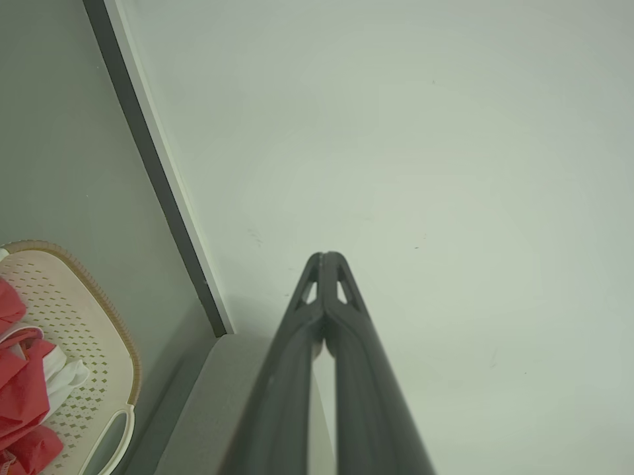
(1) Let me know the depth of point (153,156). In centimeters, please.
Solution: 66 cm from the camera.
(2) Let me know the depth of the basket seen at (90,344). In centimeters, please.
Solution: 42 cm from the camera.
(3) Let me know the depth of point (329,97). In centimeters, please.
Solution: 58 cm from the camera.
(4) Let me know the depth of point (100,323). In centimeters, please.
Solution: 40 cm from the camera.
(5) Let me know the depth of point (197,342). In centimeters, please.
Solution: 85 cm from the camera.
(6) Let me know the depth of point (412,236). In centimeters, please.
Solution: 68 cm from the camera.
